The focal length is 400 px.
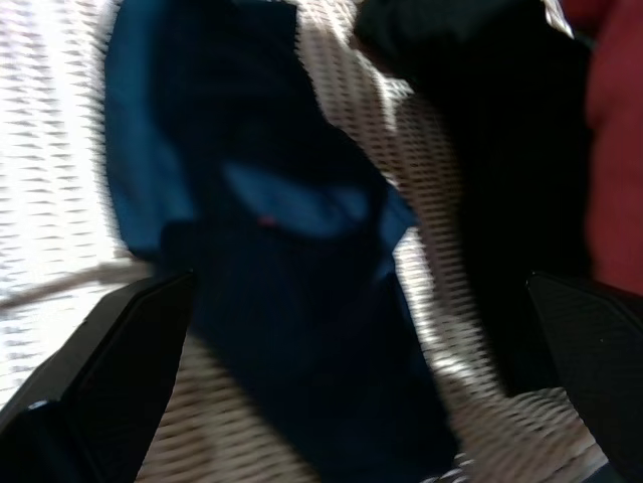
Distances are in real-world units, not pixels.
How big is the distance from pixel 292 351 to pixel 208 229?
0.063m

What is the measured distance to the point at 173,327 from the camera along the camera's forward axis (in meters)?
0.095

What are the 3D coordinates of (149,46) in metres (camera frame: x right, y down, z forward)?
(-0.074, -0.086, 0.170)

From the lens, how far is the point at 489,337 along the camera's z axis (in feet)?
0.818

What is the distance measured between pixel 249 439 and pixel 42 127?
17.1 centimetres

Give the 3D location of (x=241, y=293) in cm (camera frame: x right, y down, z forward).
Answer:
(-3.3, 2.0, 16.8)

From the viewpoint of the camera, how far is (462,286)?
0.826ft

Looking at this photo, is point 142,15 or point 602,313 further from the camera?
point 142,15

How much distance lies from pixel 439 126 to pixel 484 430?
192 millimetres

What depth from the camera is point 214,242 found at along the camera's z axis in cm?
16.7

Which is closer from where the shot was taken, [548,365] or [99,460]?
[99,460]

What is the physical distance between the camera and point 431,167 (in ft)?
0.852

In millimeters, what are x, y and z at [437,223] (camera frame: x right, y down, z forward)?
(76, -14, 253)

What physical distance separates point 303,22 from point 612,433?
24.7 cm

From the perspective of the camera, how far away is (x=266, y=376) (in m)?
0.168

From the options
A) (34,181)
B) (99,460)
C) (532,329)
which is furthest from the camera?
(532,329)

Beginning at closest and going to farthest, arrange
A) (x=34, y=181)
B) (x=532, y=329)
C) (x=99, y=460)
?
(x=99, y=460) < (x=34, y=181) < (x=532, y=329)

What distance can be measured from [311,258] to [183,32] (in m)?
0.118

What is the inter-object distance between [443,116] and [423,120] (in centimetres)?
1.5

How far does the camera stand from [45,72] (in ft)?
0.587

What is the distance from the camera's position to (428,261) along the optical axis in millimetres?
246

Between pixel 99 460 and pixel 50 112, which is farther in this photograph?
pixel 50 112

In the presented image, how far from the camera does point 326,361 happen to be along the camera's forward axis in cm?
17.3
